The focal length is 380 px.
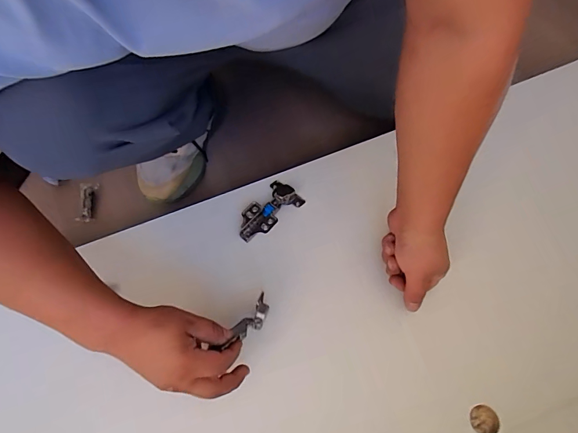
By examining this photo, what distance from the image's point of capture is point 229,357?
1.411 feet

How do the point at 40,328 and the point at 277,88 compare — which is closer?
the point at 40,328

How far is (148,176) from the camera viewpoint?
65.4 centimetres

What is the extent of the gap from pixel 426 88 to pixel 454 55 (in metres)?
0.037

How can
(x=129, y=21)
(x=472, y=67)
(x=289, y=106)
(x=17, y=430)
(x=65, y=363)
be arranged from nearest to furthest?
(x=129, y=21) < (x=472, y=67) < (x=17, y=430) < (x=65, y=363) < (x=289, y=106)

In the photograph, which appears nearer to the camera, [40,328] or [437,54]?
[437,54]

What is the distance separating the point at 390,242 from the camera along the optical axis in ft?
1.693

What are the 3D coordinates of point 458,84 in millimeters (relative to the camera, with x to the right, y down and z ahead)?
(146, -114, 334)

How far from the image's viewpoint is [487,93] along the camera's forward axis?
0.335 m

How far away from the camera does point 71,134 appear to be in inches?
12.88

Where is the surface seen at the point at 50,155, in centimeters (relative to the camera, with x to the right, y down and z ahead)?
(-21.9, -5.6, 33.4)

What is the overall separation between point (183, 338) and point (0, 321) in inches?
17.05

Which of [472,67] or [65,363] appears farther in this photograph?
[65,363]

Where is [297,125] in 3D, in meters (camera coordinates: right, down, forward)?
(0.017, -0.189, 0.781)

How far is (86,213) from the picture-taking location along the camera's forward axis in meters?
0.656

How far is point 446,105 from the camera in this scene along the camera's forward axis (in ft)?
1.148

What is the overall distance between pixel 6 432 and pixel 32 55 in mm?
595

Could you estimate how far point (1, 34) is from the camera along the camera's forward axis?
22.0cm

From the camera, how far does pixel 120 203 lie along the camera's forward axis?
0.694m

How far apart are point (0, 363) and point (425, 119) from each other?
0.721 meters

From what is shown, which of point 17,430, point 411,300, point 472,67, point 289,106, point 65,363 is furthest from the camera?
point 289,106

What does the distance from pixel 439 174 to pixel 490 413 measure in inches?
12.35

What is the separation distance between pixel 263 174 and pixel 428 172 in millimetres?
432
